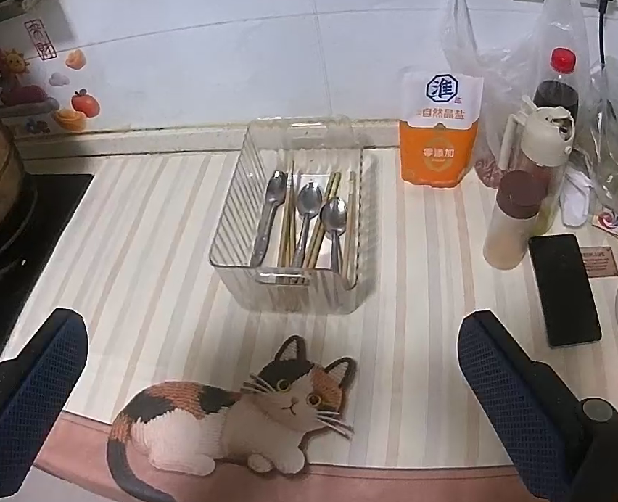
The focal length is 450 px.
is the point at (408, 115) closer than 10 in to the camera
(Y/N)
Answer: N
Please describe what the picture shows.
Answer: The picture shows a kitchen counter covered with a striped mat bearing a cat design, on which there are a clear basket of spoons and chopsticks, an orange and white pouch, several bottles and containers, and a black phone, with two dark gripper fingers visible at the sides.
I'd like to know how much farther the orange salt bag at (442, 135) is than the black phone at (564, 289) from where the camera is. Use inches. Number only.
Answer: 2.9
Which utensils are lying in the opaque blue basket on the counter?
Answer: The basket is clear rather than opaque blue, and it holds spoons and chopsticks.
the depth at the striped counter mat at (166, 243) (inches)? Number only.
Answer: 25.1
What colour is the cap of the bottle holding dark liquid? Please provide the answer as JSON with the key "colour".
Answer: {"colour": "red"}
